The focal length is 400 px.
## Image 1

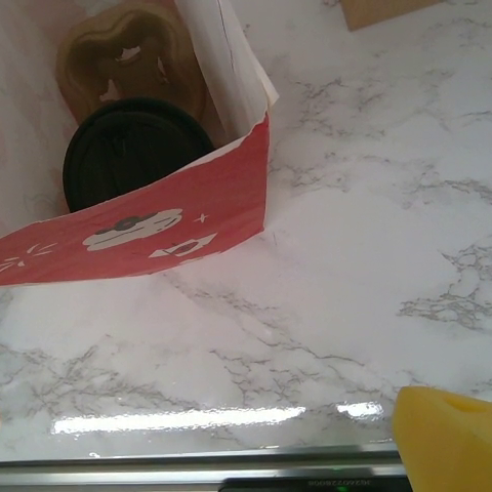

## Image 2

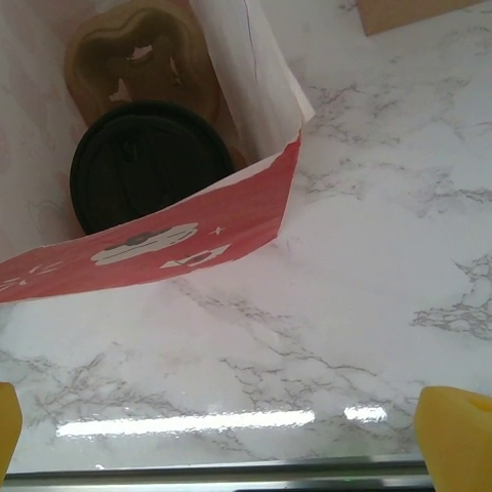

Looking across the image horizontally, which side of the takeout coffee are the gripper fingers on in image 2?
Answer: right
